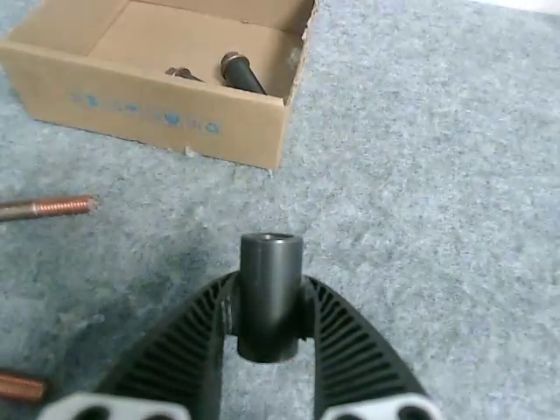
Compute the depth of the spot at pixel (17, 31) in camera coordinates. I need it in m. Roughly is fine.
It's roughly 0.21 m from the lens.
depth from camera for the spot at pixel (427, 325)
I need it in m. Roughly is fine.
Approximately 0.19 m.
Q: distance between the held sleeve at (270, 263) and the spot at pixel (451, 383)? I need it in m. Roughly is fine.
About 0.11 m, straight-line.
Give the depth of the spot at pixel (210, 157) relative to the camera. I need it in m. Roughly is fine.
Approximately 0.23 m.
